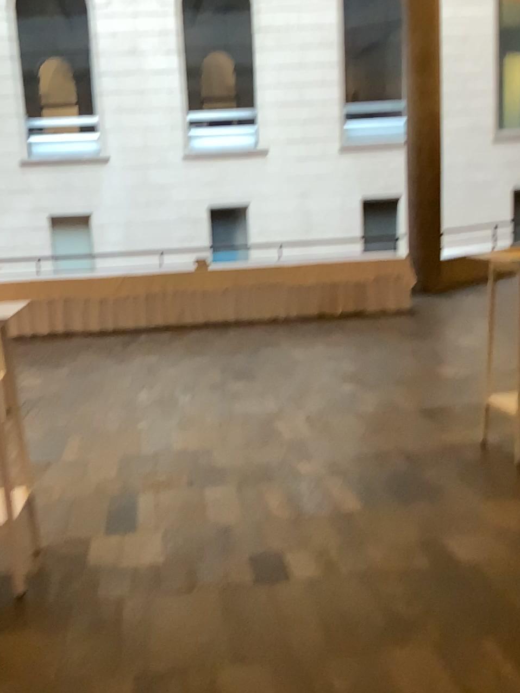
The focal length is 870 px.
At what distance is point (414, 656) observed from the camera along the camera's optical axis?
9.91 feet

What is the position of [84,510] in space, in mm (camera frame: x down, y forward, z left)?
(884, 4639, 947)

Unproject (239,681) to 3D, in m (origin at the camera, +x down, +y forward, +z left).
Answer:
(1.12, 2.90, 0.07)

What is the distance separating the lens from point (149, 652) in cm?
311

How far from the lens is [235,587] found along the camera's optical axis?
3623 mm

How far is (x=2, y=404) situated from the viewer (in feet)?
12.2

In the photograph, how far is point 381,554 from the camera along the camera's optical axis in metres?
3.91

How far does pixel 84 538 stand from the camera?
424 cm

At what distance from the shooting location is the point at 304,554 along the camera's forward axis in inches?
155

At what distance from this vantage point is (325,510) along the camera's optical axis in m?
4.51

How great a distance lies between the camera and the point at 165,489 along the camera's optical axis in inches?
194
